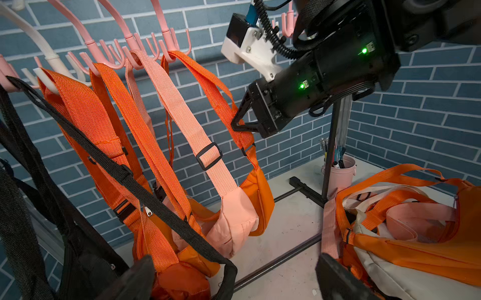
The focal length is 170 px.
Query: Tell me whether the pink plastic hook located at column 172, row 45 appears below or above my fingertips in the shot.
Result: above
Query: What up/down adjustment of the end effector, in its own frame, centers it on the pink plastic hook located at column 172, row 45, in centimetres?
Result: 12.0 cm up
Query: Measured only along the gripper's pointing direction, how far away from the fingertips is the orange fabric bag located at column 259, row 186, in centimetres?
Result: 17.8 cm
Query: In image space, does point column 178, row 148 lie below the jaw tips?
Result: no
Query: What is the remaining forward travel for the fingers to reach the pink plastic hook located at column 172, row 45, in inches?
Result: 10.1 in
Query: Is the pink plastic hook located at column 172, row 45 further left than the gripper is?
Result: yes
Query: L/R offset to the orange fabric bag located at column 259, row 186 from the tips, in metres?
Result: 0.043 m to the right
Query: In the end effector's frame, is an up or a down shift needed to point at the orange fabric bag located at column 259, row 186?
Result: down
